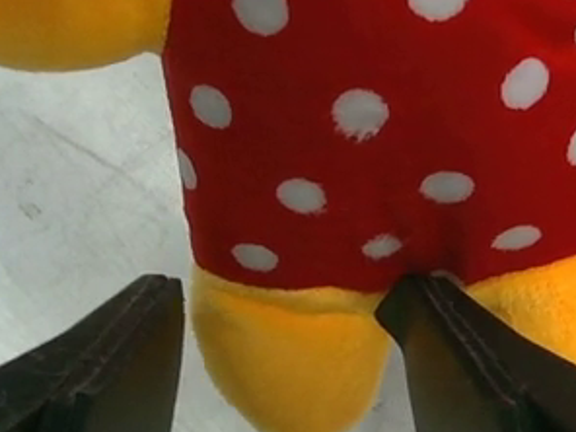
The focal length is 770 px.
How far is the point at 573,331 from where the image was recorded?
12.3cm

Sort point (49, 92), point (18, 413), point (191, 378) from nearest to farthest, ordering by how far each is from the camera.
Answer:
1. point (18, 413)
2. point (191, 378)
3. point (49, 92)

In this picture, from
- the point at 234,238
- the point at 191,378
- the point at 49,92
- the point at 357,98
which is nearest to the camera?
the point at 357,98

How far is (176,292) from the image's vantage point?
14.9cm

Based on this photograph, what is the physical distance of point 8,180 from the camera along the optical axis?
0.325 metres

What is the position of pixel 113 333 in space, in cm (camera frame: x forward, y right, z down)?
(10.9, -2.4, 1.7)

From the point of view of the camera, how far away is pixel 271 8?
96mm

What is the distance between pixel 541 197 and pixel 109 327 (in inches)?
2.60

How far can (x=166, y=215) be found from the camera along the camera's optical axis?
32.0cm

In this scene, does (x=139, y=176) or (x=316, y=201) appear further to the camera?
(x=139, y=176)

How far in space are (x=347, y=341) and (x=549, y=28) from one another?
6.2cm

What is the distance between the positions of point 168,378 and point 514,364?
6.8 cm

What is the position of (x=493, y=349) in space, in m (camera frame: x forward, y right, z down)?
(0.100, 0.027, 0.017)

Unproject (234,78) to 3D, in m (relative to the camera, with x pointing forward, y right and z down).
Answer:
(0.104, -0.007, -0.019)

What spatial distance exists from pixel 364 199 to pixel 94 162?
0.233 metres

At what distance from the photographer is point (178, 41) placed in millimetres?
106

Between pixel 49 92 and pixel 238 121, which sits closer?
pixel 238 121

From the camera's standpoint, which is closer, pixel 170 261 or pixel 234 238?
pixel 234 238

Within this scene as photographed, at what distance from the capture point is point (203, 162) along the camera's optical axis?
11.6 cm

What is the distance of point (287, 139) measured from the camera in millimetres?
108

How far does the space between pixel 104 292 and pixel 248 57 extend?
23.1 cm

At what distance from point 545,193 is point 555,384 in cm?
3.4

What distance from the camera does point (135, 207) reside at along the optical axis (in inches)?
12.64
